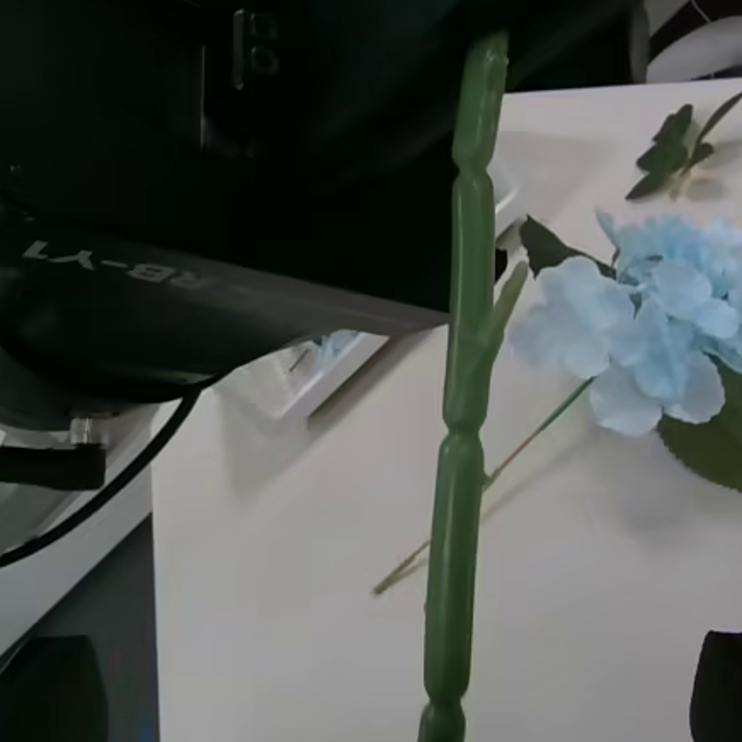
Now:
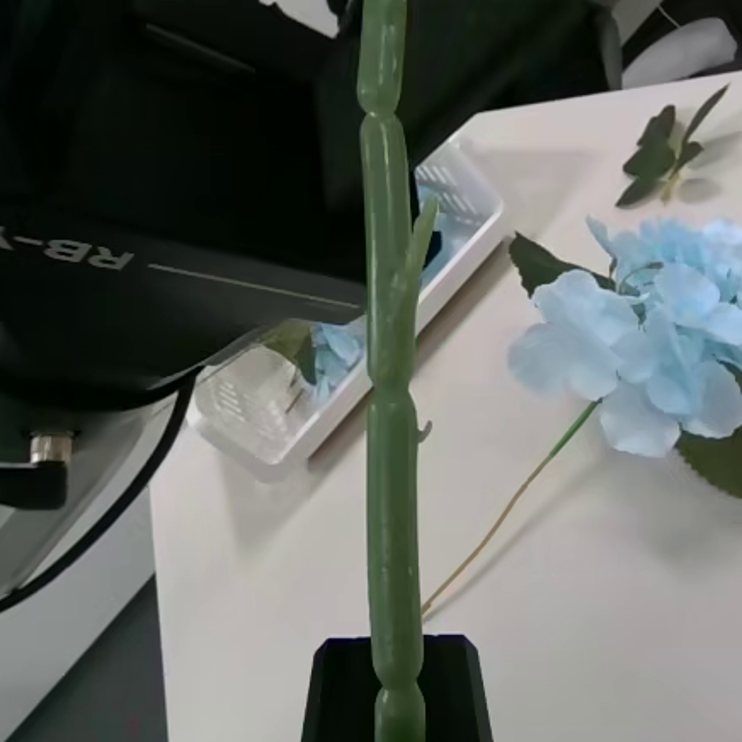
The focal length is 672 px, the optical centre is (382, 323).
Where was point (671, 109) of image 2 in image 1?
[689, 109]
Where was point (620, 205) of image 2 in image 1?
[629, 198]
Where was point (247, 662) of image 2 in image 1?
[237, 600]
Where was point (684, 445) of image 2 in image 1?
[664, 427]
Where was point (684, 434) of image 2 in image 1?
[665, 417]
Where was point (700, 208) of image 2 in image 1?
[706, 207]
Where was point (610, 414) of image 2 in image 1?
[599, 393]
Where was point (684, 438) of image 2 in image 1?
[665, 421]
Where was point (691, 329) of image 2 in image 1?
[682, 320]
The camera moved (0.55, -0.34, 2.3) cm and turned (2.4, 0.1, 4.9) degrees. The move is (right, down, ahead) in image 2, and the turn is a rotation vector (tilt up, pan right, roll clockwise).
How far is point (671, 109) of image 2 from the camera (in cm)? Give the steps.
Match in image 1: (689, 109)
Lens distortion: small
With the camera's turn undone = (689, 109) rotated by (-2.4, -0.1, -4.9) degrees = (666, 115)
Shift in y = 115 - 109 = 6 px, too small to triangulate
Depth ~ 56.8 cm
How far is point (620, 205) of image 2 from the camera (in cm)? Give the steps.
Match in image 1: (629, 198)
Lens distortion: small
With the camera's turn undone = (629, 198) rotated by (-2.4, -0.1, -4.9) degrees = (616, 207)
Shift in x = 616 - 620 = -4 px, too small to triangulate
Depth ~ 56.0 cm
